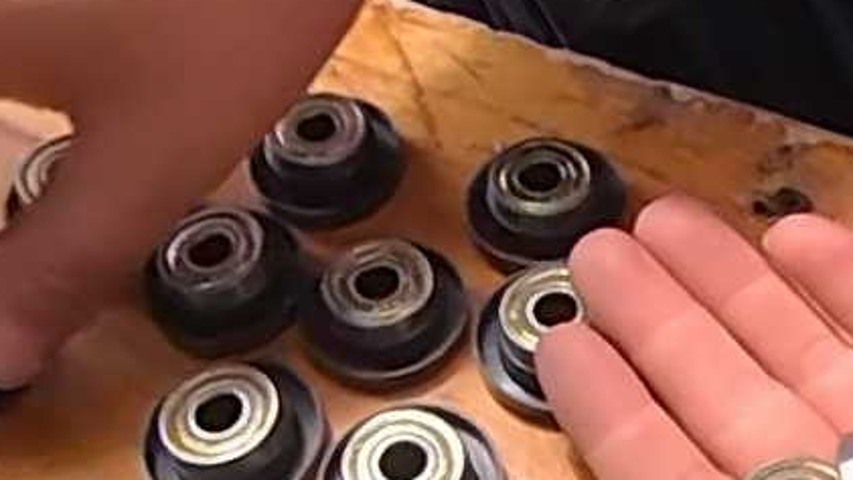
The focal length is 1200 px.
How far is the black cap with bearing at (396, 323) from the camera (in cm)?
23.5
